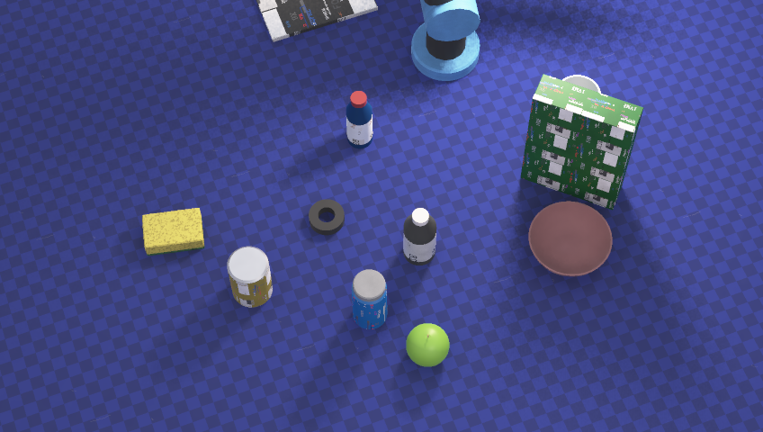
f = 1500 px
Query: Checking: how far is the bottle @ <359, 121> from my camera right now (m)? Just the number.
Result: 2.8
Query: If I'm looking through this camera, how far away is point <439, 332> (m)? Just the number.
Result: 2.6
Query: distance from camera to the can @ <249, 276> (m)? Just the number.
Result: 2.6
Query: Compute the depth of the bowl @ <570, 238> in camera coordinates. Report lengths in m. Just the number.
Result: 2.8
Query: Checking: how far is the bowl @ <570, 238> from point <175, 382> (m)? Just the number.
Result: 0.8
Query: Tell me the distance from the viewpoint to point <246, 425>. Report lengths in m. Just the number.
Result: 2.6
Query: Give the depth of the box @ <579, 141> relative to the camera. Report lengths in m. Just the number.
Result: 2.7
